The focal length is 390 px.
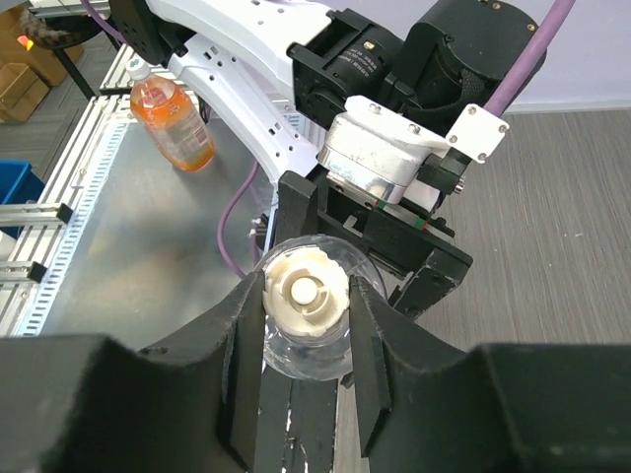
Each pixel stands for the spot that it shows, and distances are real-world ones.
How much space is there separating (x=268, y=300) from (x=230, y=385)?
0.197ft

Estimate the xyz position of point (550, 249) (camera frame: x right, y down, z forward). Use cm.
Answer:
(33.0, 2.0, 54.1)

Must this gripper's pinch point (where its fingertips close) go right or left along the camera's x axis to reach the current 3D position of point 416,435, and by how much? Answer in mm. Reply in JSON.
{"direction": "right", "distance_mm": 18}

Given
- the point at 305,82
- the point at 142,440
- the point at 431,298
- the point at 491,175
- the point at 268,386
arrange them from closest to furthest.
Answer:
the point at 142,440
the point at 431,298
the point at 305,82
the point at 268,386
the point at 491,175

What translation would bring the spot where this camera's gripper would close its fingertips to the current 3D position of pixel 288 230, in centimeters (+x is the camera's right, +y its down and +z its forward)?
(-1.5, -2.2, 8.9)

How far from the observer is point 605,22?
1.940ft

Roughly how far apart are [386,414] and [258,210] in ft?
1.934

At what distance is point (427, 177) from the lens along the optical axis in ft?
0.536

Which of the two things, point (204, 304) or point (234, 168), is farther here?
point (234, 168)

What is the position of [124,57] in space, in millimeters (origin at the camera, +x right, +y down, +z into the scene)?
(-465, -432, 925)

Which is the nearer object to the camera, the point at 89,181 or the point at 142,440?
the point at 142,440

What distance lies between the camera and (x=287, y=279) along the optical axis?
140 millimetres

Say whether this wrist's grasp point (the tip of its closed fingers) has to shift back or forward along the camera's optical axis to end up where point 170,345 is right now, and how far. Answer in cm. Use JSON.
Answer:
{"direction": "back", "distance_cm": 7.1}

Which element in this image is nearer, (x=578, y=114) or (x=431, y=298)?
(x=431, y=298)

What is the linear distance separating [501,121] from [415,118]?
95mm

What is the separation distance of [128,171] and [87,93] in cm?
115.3

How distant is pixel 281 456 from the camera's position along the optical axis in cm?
46.3

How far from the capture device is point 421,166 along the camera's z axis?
16.3 centimetres

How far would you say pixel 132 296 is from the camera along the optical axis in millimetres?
600

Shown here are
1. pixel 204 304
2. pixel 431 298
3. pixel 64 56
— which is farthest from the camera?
pixel 64 56

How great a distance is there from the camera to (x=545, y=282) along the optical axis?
52.1cm

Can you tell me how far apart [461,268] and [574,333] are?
39.1 cm

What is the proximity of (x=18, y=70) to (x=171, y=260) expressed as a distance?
2258 mm

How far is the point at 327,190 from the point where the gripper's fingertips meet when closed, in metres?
0.105

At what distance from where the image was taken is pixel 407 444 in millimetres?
65

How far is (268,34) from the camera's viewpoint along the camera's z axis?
0.289 m

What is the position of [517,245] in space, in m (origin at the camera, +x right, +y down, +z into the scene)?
(0.288, 0.014, 0.552)
